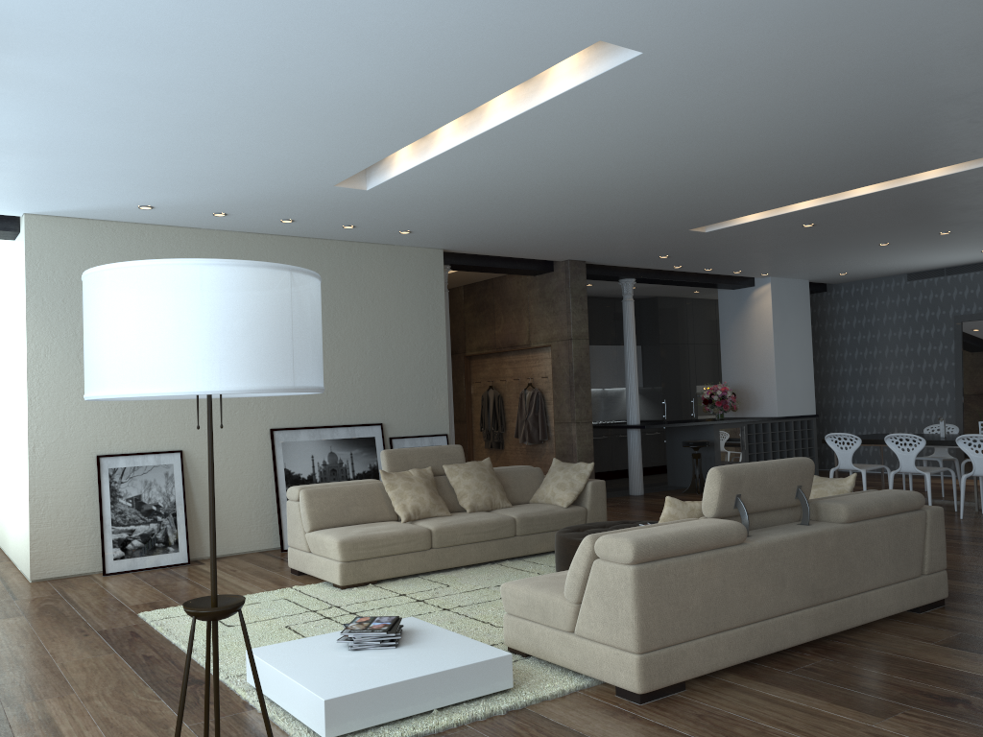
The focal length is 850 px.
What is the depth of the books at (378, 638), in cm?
409.2
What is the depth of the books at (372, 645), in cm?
409.2
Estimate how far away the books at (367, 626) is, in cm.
409.5
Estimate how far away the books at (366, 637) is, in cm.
409.3
